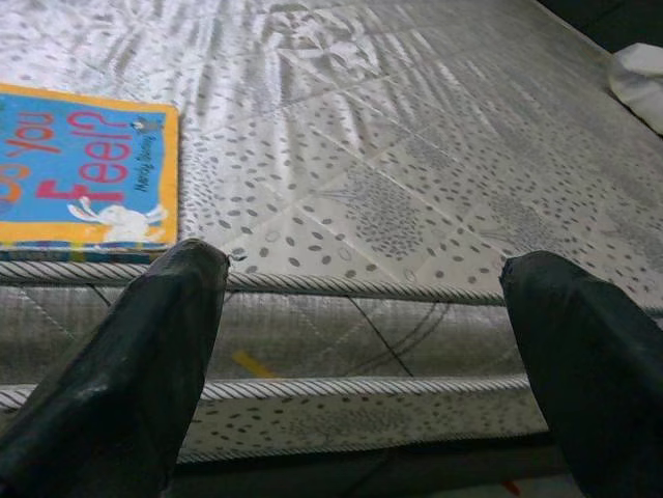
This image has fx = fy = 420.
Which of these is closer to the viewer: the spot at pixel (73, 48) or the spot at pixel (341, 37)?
the spot at pixel (73, 48)
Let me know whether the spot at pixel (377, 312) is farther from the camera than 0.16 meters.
yes
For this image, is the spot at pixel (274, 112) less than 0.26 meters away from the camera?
no
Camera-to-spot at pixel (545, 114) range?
0.648 meters
